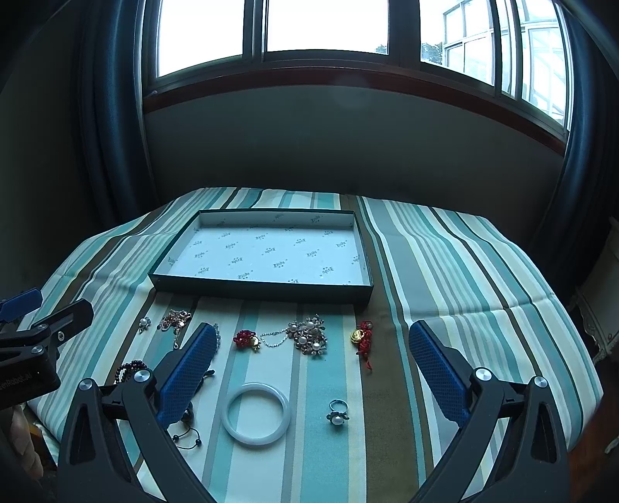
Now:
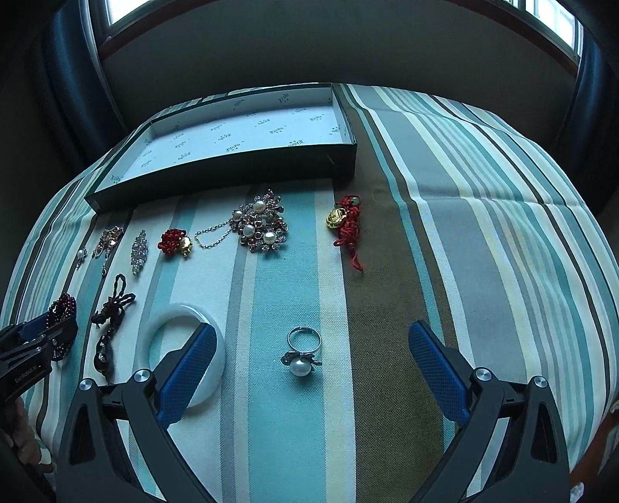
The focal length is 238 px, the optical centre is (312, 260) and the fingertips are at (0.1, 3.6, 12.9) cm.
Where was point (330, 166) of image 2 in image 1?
[354, 298]
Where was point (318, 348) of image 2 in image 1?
[346, 411]
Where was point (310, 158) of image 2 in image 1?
[342, 294]
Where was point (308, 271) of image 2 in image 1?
[340, 369]
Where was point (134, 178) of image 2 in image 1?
[205, 279]
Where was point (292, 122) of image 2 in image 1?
[323, 247]
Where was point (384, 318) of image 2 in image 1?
[384, 397]
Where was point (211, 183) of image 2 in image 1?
[269, 298]
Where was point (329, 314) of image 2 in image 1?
[352, 394]
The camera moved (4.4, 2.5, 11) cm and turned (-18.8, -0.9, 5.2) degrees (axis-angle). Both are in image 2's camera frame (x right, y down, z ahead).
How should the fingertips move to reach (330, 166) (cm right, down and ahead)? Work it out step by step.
In image 1: (354, 298)
Lens distortion: too large to triangulate
Depth by eye: about 19.6 cm
Right of the camera: about 1.6 cm
Down from the camera: about -8.2 cm
From the fingertips = (right, down, depth) - fingertips = (1.6, -8.2, 19.6) - (0.1, 3.6, 12.9) = (1.5, -11.8, 6.7) cm
Between the fingers? no
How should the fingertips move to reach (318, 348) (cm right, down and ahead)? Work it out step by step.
In image 1: (346, 411)
Lens distortion: too large to triangulate
Depth by eye: about 12.4 cm
Right of the camera: about 0.3 cm
Down from the camera: about 4.9 cm
From the fingertips = (right, down, depth) - fingertips = (0.3, 4.9, 12.4) - (0.1, 3.6, 12.9) = (0.2, 1.3, -0.5) cm
Between the fingers? maybe
